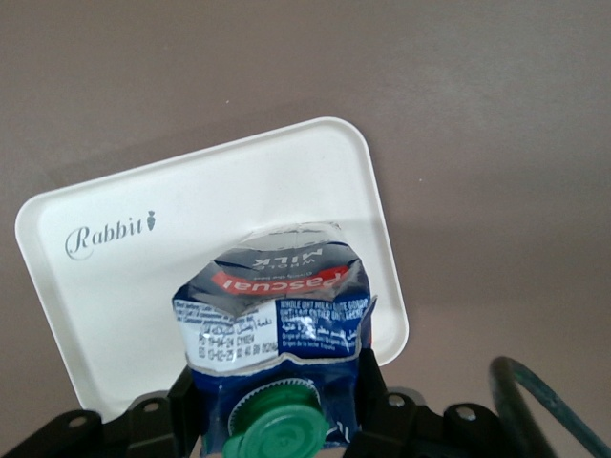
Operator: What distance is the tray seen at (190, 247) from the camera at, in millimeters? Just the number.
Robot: 313
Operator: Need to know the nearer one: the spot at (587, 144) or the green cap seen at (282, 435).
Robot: green cap seen at (282, 435)
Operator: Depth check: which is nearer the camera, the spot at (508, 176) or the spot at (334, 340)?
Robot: spot at (334, 340)
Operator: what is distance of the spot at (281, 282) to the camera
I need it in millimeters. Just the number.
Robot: 138
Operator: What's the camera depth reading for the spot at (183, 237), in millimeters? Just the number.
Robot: 311
